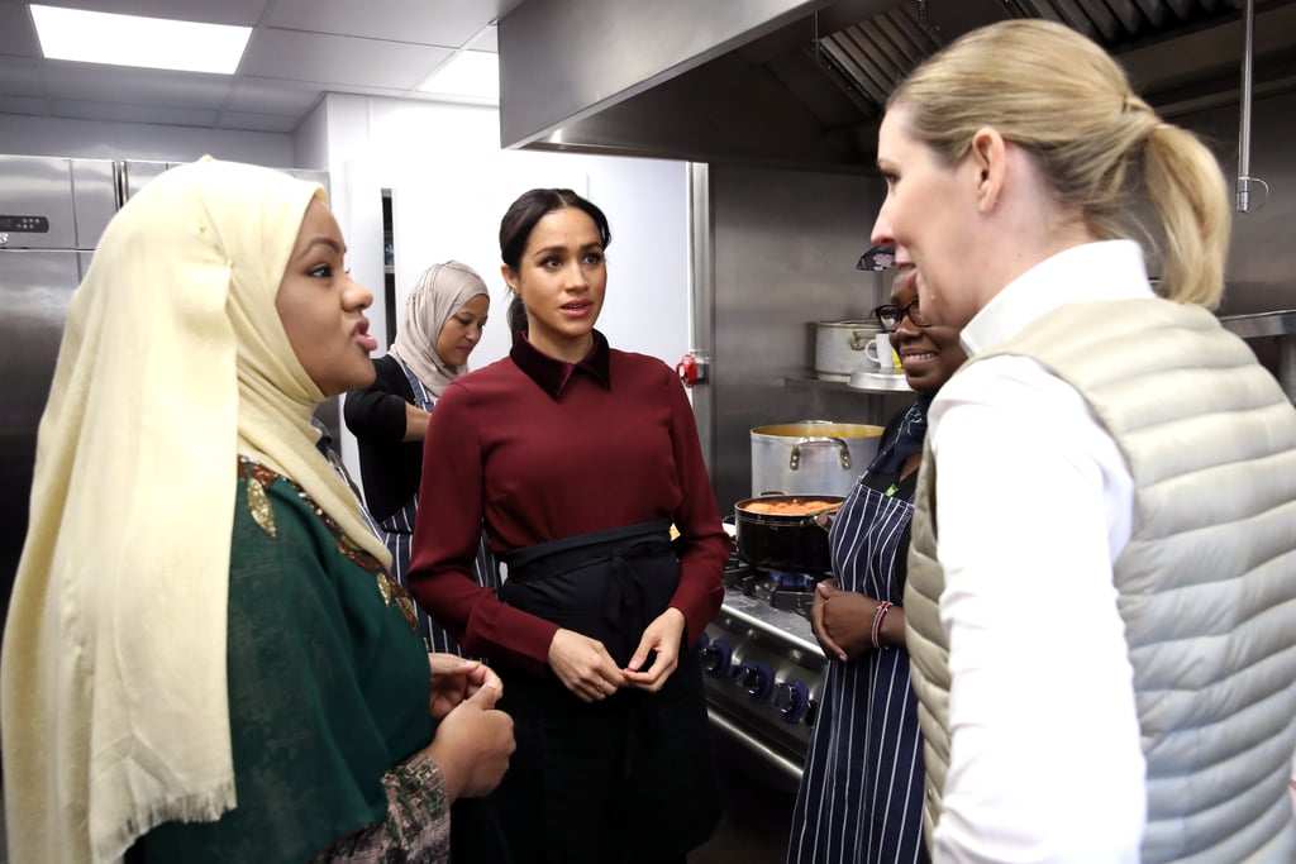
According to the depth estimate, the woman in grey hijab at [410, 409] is 3.34 meters from the camera.
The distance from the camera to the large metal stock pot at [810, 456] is 3.42 meters.
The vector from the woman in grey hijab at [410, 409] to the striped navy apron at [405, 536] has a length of 0.33 meters.
